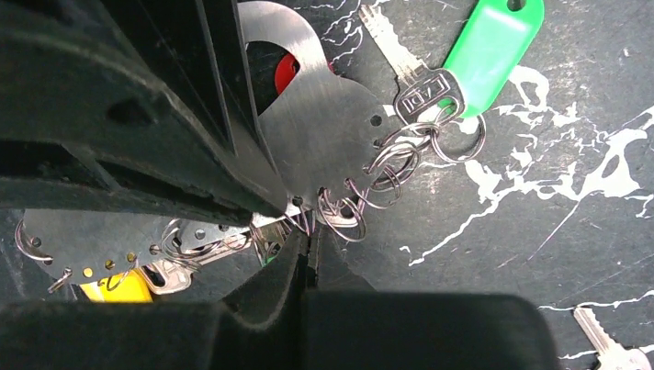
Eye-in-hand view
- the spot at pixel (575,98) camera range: 14.8 centimetres
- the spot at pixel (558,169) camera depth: 15.6 centimetres
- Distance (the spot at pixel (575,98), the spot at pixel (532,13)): 3.8 centimetres
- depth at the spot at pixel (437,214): 16.4 centimetres
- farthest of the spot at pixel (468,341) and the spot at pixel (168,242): the spot at pixel (168,242)
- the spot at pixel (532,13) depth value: 13.2 centimetres
